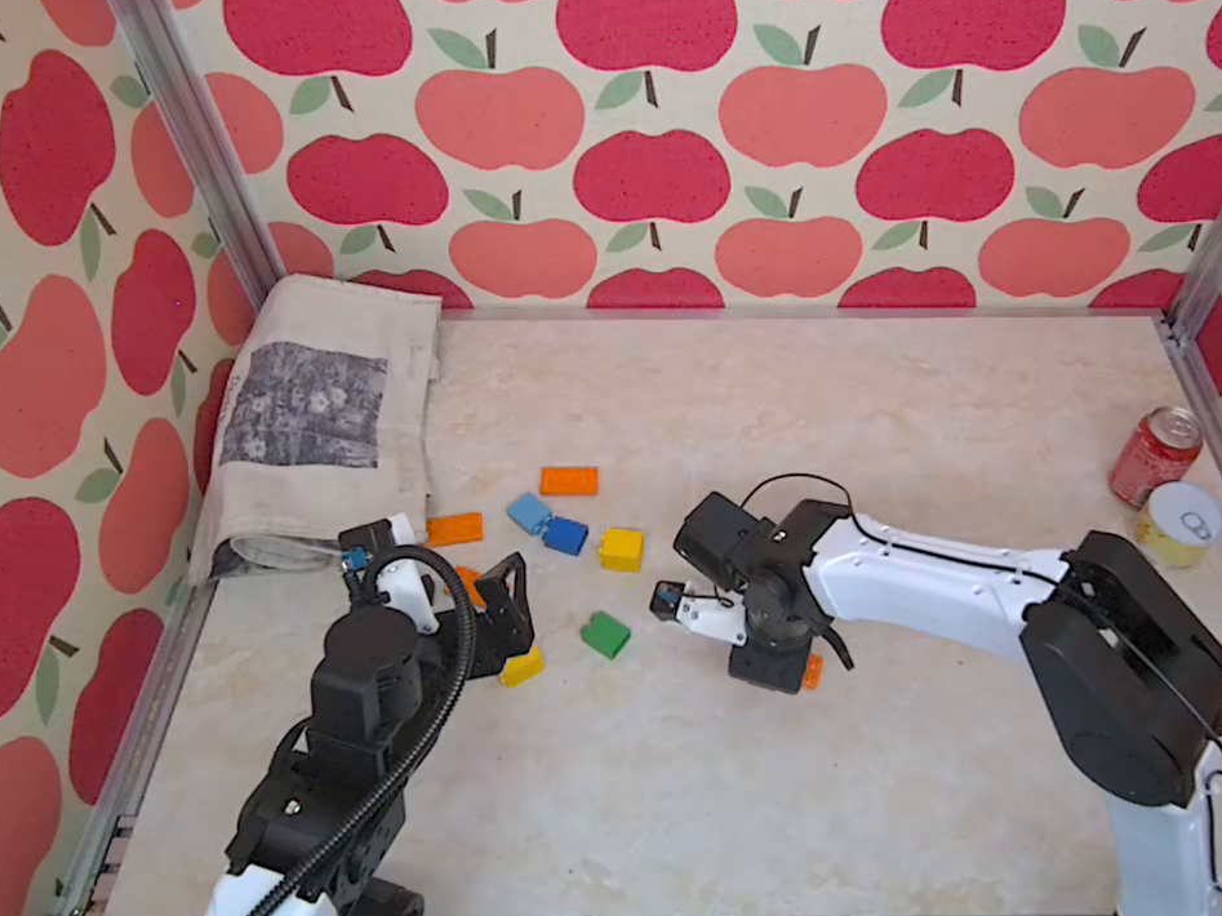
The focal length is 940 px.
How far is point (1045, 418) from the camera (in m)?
1.130
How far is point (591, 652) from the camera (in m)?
0.943
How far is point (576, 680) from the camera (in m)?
0.921
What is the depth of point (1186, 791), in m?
0.518
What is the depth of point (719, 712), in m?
0.900
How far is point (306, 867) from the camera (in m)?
0.537
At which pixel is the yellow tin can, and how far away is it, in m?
(1177, 524), 0.961 m
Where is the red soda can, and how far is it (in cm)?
(1163, 448), 97.0 cm
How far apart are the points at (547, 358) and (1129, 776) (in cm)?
84.4
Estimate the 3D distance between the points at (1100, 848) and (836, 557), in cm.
41.4
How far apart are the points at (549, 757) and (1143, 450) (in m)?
0.671
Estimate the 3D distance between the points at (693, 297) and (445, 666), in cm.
69.7
